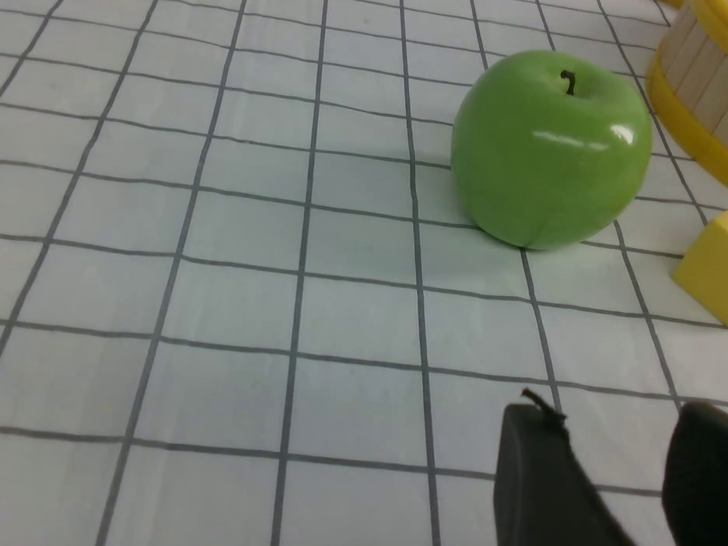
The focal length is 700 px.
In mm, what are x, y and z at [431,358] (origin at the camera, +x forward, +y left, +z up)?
(263, -25, -32)

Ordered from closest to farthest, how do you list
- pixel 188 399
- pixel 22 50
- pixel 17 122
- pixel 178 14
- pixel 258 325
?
pixel 188 399 → pixel 258 325 → pixel 17 122 → pixel 22 50 → pixel 178 14

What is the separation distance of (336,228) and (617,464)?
0.142 m

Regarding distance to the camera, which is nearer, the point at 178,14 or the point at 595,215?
the point at 595,215

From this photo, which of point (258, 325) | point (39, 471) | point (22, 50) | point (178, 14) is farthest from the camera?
point (178, 14)

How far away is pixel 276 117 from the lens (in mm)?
346

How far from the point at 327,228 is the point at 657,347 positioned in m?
0.143

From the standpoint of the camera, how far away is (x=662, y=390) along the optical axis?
0.900 ft

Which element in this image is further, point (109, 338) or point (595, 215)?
point (595, 215)

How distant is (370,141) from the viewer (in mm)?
347

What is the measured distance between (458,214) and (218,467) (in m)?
0.162

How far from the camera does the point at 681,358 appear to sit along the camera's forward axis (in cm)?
28.8

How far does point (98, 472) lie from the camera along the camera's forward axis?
210 mm

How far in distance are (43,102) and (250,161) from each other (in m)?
0.099

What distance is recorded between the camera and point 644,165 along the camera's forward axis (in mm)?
281

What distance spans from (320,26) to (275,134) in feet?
0.374

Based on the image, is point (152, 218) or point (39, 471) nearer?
point (39, 471)

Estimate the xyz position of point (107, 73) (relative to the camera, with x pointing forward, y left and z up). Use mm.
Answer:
(344, 126, 98)

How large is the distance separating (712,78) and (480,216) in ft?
0.547

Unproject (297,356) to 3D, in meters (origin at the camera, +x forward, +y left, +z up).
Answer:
(0.252, 0.024, -0.030)

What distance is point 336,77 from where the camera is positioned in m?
0.380

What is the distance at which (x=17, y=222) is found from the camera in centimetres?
26.8

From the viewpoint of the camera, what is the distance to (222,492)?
0.213 metres
